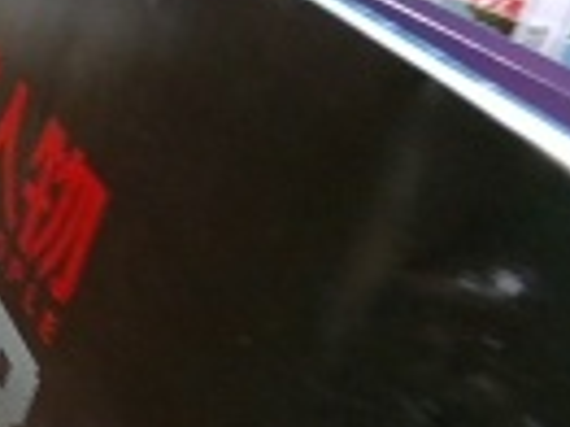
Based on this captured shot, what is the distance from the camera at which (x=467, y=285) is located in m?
0.07

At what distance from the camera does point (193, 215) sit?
92 millimetres

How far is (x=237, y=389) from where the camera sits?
85mm

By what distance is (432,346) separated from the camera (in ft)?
0.24

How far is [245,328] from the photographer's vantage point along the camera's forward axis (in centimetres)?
8.6

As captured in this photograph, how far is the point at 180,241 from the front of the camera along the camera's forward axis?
9.3 cm

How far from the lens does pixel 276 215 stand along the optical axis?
0.09 m

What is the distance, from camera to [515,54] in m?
0.19
